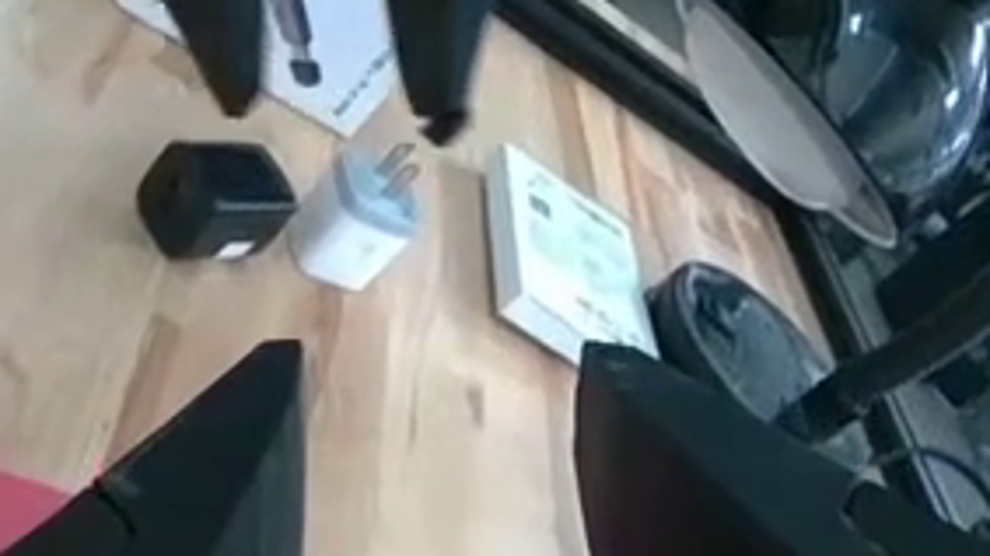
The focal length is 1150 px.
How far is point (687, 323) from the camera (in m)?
0.516
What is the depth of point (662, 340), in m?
0.519
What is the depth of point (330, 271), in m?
0.417
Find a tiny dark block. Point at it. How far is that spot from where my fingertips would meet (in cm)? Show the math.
Where the fingertips would meet: at (468, 396), depth ≈ 10.9 cm
Tiny dark block: at (215, 201), depth ≈ 36.3 cm
Forward = object depth - fingertip depth = 36.3 - 10.9 = 25.4 cm
Right of the fingertips ≈ -5.5 cm
Down from the fingertips ≈ -1.9 cm
Total distance = sqrt(forward^2 + right^2 + down^2) = sqrt(25.4^2 + (-5.5)^2 + (-1.9)^2) = 26.1 cm
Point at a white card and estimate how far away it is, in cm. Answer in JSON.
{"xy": [564, 250], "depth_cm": 51.1}
